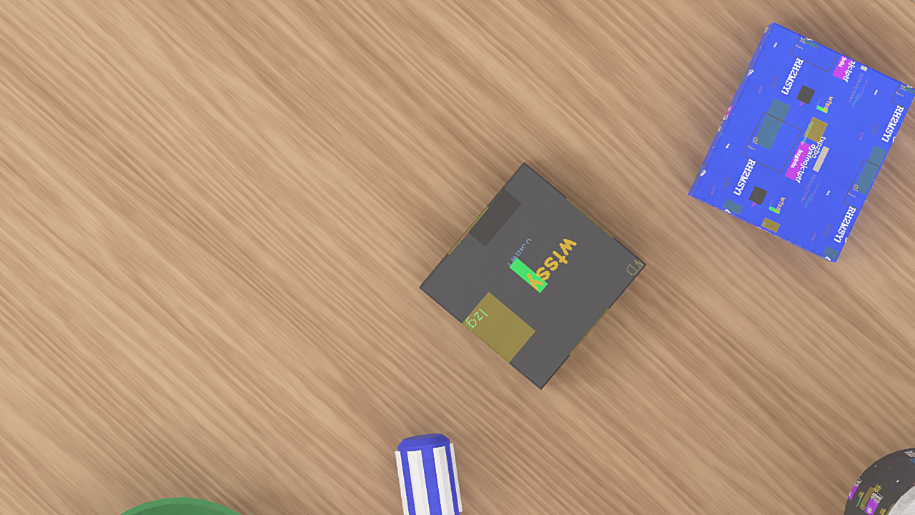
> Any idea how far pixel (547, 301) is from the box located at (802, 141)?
0.5 feet
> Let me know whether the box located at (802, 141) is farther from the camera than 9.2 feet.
no
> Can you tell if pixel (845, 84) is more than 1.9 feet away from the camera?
yes
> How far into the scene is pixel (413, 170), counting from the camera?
4.1 feet
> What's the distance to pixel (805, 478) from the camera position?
4.1 feet
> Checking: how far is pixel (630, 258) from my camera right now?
4.0 feet
